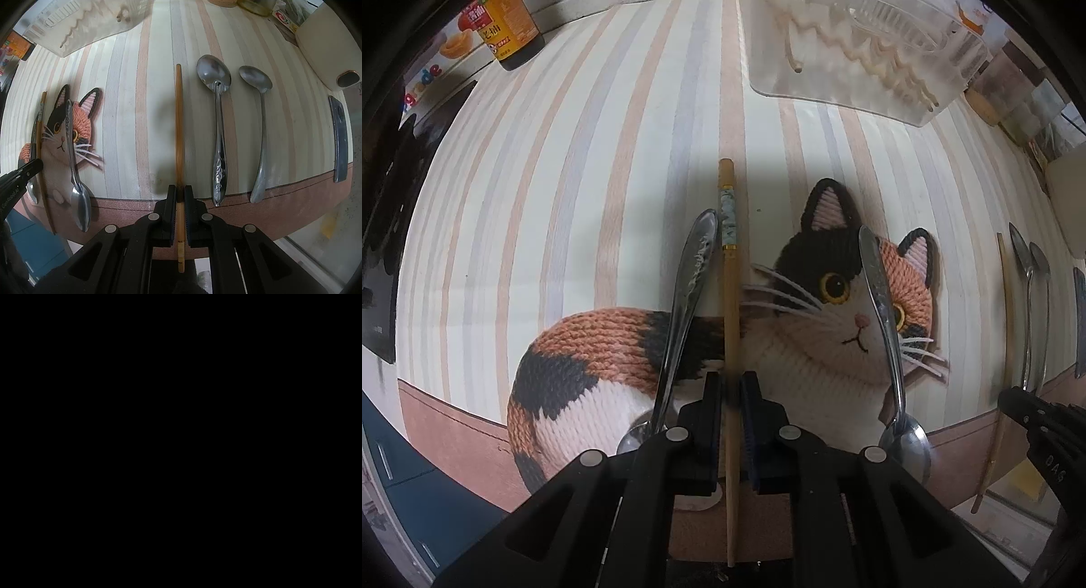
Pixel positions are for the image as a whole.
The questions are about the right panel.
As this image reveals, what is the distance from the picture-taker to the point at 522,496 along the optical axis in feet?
0.393

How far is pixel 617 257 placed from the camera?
0.445ft

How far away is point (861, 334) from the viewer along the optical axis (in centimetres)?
13.2

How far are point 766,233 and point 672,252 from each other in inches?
1.88

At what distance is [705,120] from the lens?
145 millimetres

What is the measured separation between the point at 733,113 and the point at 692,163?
0.048 metres

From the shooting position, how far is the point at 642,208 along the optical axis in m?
0.138

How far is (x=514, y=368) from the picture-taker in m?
0.129

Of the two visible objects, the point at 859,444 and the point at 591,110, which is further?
the point at 591,110

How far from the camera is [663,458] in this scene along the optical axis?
63mm

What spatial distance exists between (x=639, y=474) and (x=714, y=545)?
0.119 meters

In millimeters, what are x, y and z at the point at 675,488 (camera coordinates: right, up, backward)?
(-13, -48, -62)

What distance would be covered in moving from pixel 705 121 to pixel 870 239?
12.1 centimetres

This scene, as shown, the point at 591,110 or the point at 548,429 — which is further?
the point at 591,110

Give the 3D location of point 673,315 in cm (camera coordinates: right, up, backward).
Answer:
(-2.5, -0.4, -13.2)

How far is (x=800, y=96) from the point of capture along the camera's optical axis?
145 mm
